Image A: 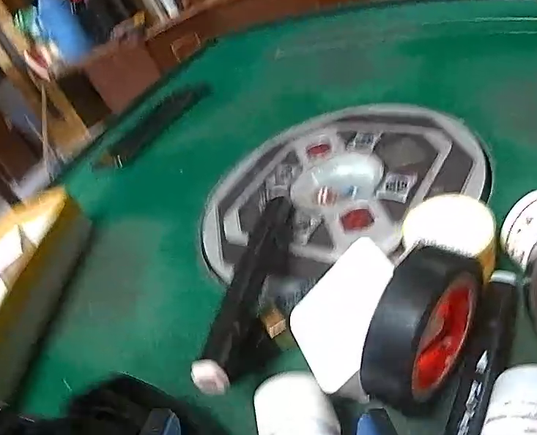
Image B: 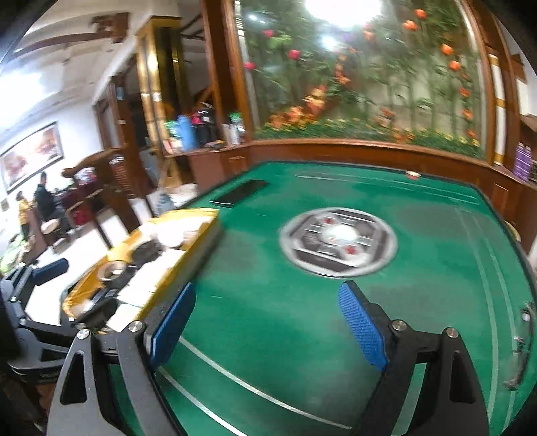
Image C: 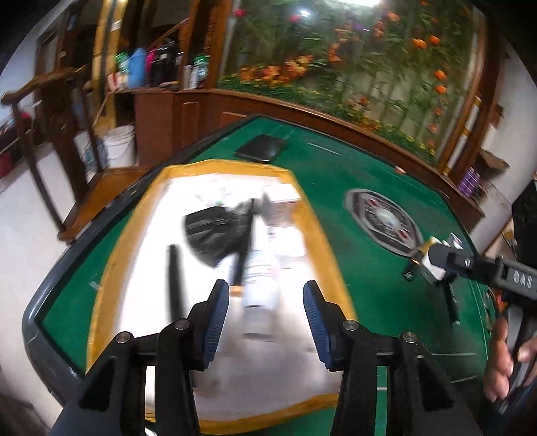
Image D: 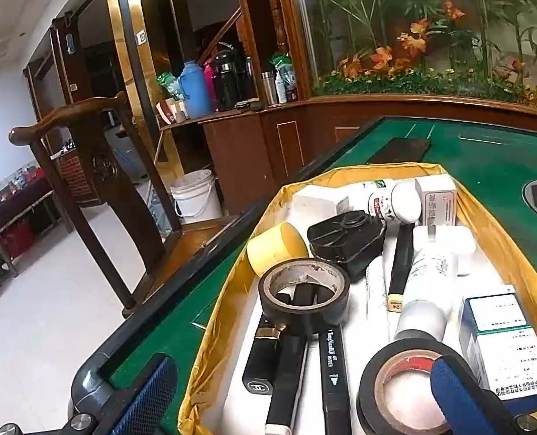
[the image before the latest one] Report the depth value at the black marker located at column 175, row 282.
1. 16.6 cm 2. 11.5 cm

1

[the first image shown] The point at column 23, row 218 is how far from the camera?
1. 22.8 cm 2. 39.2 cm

2

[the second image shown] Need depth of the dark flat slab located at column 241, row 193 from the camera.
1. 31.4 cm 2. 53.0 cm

2

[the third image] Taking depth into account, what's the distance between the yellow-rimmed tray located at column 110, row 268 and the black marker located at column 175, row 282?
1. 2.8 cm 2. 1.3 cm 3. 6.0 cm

3

